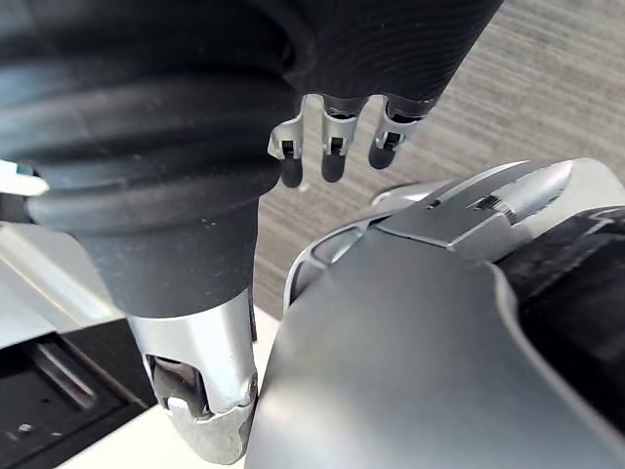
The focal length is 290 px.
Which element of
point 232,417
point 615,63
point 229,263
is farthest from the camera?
point 615,63

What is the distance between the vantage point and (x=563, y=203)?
0.221 ft

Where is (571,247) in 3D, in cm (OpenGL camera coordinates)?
(5.2, 0.0, -5.8)

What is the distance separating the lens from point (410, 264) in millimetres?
79

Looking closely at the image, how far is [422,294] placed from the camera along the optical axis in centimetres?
7.1

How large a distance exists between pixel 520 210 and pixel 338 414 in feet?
0.217

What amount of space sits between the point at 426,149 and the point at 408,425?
568 millimetres

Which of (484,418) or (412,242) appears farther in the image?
(412,242)

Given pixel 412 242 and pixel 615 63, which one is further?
pixel 615 63

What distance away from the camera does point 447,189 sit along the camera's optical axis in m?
0.097

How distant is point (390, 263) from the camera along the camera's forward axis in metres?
0.084

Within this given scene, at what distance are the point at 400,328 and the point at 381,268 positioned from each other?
0.067 feet

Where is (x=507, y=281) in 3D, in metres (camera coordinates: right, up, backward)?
(0.041, -0.007, -0.061)

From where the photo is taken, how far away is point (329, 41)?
0.064 m

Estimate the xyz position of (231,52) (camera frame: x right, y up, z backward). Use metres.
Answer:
(-0.011, 0.030, -0.045)

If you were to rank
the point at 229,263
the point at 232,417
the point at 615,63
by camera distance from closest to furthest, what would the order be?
the point at 229,263 → the point at 232,417 → the point at 615,63

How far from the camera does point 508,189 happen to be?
7.5 centimetres

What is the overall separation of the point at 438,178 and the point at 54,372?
612mm

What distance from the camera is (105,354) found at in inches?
13.49

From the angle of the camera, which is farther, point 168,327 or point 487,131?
point 487,131

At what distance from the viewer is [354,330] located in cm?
8.4

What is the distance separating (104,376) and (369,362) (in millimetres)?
357

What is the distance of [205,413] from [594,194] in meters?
0.109
